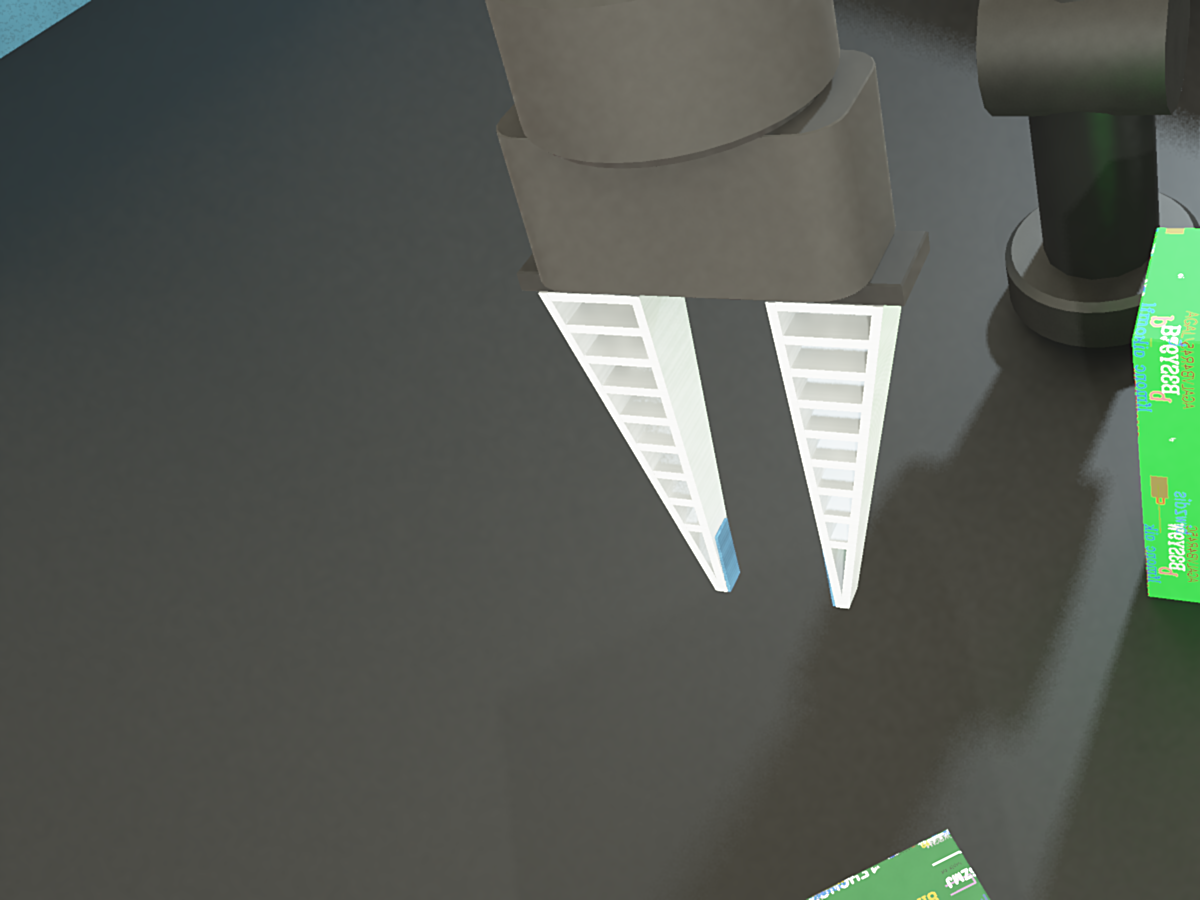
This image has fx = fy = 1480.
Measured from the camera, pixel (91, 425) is 106.7cm away.
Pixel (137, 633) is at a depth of 91.0cm.
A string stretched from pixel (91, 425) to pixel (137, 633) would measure 22.0cm.
